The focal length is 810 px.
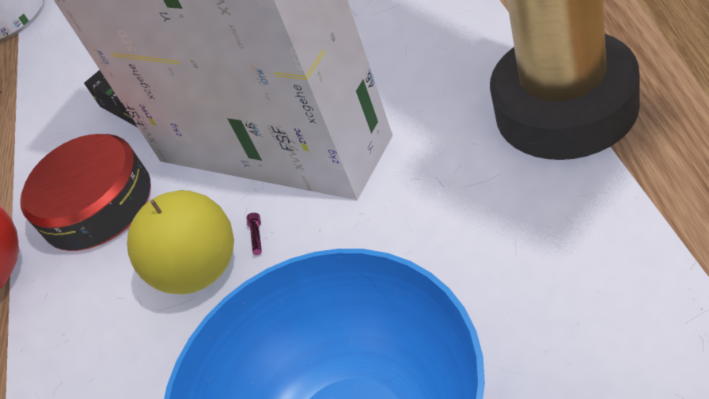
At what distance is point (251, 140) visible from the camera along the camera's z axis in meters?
0.518

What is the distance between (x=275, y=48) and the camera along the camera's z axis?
0.434m

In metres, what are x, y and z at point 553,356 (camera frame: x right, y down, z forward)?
(0.102, 0.080, 0.415)

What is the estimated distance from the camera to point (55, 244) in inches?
21.84

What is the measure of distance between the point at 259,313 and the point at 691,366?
0.716ft

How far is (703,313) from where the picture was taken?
40.8 cm

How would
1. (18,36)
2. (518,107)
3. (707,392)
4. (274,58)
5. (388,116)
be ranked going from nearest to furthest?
(707,392) → (274,58) → (518,107) → (388,116) → (18,36)

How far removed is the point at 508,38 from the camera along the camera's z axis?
58.1 cm

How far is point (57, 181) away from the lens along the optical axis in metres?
0.558

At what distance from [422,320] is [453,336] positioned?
2.4 cm

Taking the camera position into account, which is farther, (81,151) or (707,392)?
(81,151)

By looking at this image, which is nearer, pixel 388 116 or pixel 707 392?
pixel 707 392

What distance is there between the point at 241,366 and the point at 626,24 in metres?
0.348

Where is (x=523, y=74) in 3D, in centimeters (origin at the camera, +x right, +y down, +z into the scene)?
(10.0, -7.5, 48.2)

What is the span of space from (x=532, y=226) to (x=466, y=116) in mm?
105

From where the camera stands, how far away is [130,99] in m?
0.543

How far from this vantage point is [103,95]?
0.629 m

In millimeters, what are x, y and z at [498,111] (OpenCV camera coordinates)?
(89, -54, 498)

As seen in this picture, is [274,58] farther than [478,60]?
No

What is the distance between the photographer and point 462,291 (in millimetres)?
455

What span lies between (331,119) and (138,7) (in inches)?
4.96

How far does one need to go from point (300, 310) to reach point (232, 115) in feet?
0.453

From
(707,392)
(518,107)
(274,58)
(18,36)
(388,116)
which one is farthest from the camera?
(18,36)
